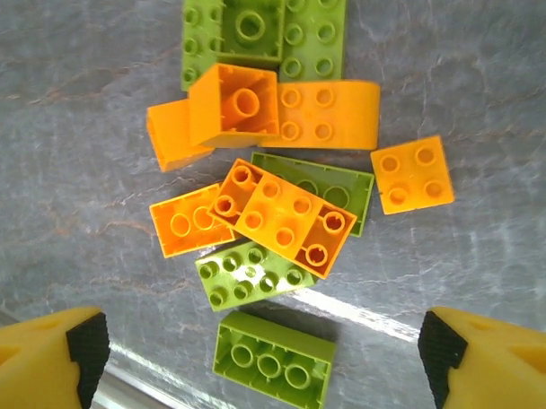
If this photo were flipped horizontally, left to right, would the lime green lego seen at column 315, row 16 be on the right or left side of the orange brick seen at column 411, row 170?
Right.
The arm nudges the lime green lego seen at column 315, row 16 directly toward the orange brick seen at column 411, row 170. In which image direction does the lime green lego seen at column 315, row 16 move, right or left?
Right.
